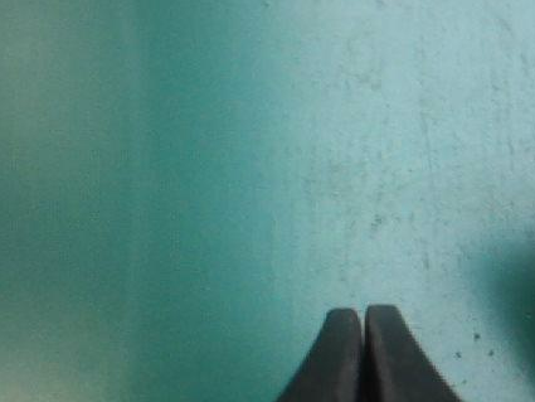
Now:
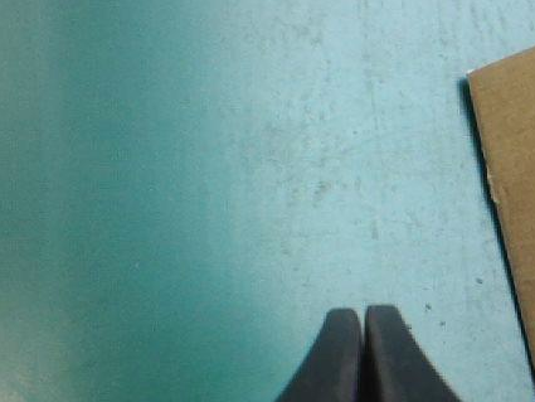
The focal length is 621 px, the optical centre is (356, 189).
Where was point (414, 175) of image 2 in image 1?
[466, 212]
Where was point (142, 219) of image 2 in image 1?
[214, 246]
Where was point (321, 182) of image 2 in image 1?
[377, 215]
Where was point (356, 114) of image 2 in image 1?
[411, 153]
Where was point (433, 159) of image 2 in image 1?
[484, 197]
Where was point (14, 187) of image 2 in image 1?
[105, 214]
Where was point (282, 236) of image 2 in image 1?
[340, 265]
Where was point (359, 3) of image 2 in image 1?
[415, 52]
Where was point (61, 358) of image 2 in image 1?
[137, 370]
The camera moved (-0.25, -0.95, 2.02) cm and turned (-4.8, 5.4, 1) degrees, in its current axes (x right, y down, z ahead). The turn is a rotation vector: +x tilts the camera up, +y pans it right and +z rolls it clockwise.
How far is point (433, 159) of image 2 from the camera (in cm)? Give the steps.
Match in image 1: (484, 197)
Lens distortion: small
Corrected for the turn = (484, 197) rotated by (4.8, -5.4, -1) degrees = (424, 143)
Shift in y = 143 - 159 = -16 px
Pixels from centre = 143 - 189 = -46 px
Depth = (focal length * move down - pixels from centre * move ahead) / shift = (621 * (-0.95) - (-46) * 2.02) / (-16) = (-589.95 - (-92.92)) / (-16) = -497.03 / (-16) = 31.1 cm
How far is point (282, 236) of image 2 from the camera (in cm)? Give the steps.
Match in image 1: (340, 265)
Lens distortion: small
Corrected for the turn = (340, 265) rotated by (4.8, -5.4, -1) degrees = (282, 214)
Shift in y = 214 - 236 = -22 px
Pixels from centre = 214 - 189 = 25 px
Depth = (focal length * move down - pixels from centre * move ahead) / shift = (621 * (-0.95) - 25 * 2.02) / (-22) = (-589.95 - 50.5) / (-22) = -640.45 / (-22) = 29.1 cm
